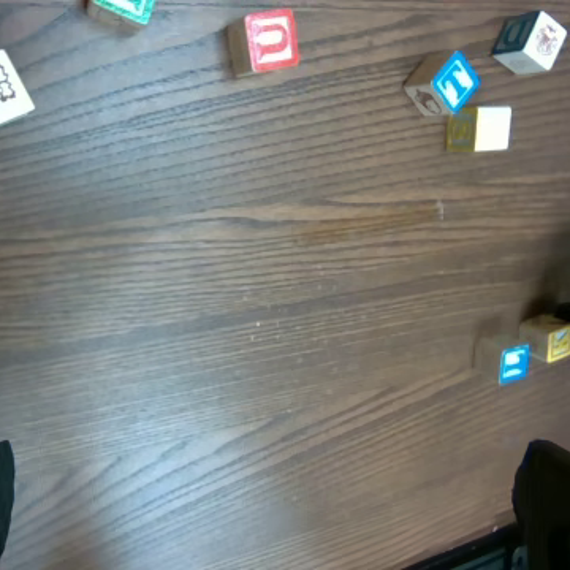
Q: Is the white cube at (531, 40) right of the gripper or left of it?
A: Right.
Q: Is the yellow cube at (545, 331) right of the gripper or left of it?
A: Right.
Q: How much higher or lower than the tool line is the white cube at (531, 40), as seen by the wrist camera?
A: Up by 7.0 cm.
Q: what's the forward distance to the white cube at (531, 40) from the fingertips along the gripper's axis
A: Roughly 32.1 cm.
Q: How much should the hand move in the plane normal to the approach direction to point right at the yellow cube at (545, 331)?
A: Right by 26.3 cm, then down by 15.9 cm.
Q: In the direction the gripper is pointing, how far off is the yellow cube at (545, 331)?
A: Roughly 31.2 cm.
